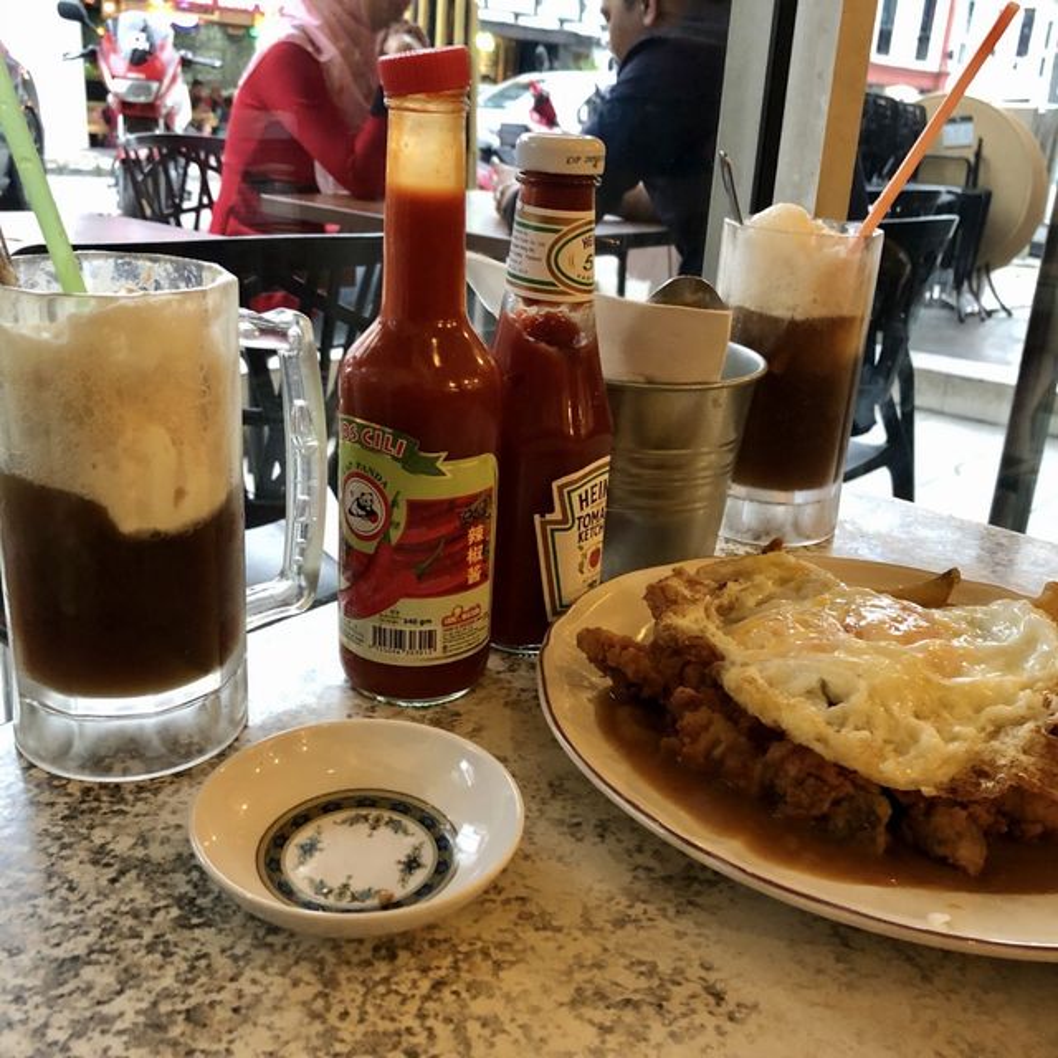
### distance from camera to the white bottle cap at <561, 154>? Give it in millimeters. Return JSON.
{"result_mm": 606}

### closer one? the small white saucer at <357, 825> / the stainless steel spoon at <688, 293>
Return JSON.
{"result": "small white saucer"}

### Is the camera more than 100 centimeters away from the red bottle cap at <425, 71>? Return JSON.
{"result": false}

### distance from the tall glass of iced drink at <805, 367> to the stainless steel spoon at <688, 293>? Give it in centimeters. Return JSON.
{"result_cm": 7.5}

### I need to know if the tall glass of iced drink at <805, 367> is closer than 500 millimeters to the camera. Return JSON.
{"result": false}

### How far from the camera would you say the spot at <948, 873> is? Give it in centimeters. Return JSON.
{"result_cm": 53.1}

